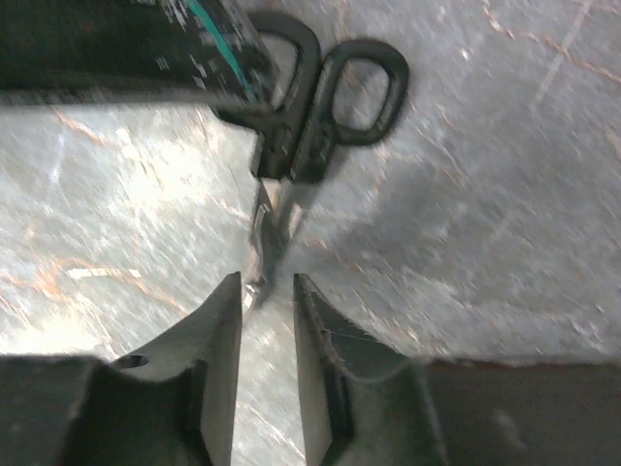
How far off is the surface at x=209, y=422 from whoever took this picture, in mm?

78mm.

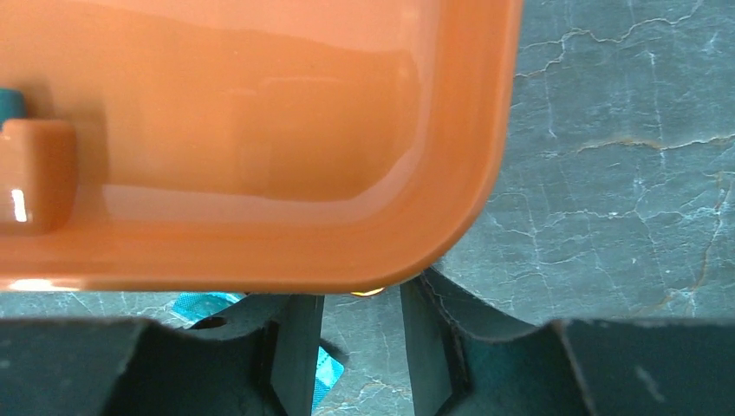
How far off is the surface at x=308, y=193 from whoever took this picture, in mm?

74mm.

